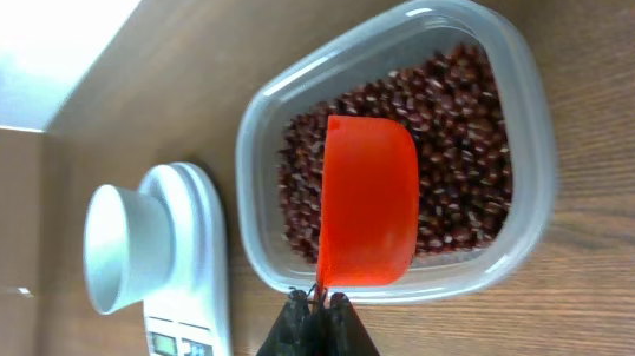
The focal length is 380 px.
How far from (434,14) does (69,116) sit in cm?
94.7

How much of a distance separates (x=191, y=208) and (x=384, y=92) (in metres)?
0.229

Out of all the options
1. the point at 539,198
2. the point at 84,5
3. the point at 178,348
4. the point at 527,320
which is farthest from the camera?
the point at 84,5

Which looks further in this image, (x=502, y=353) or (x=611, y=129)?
(x=502, y=353)

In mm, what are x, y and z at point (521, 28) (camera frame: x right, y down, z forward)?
(105, -77, 193)

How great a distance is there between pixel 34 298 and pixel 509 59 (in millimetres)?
1186

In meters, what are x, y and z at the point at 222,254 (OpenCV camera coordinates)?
(-0.088, 0.070, 0.356)

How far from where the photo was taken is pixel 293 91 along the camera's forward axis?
0.213 meters

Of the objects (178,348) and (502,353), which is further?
(178,348)

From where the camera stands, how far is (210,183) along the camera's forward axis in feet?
1.237

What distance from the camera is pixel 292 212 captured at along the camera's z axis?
229 mm

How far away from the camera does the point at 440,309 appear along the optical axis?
21.7 cm

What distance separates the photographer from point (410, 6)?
6.14 inches

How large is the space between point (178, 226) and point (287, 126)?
0.604 ft

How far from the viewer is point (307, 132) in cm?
22.7

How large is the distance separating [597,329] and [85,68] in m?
0.883

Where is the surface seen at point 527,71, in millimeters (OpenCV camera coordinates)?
(70, -36, 125)

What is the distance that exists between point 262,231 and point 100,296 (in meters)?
0.254

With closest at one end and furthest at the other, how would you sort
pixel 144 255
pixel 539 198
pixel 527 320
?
1. pixel 539 198
2. pixel 527 320
3. pixel 144 255

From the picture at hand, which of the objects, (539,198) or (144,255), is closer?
(539,198)

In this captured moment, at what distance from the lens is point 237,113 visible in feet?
1.239

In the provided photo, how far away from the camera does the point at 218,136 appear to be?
15.73 inches

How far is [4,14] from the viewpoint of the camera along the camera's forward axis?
1.945ft
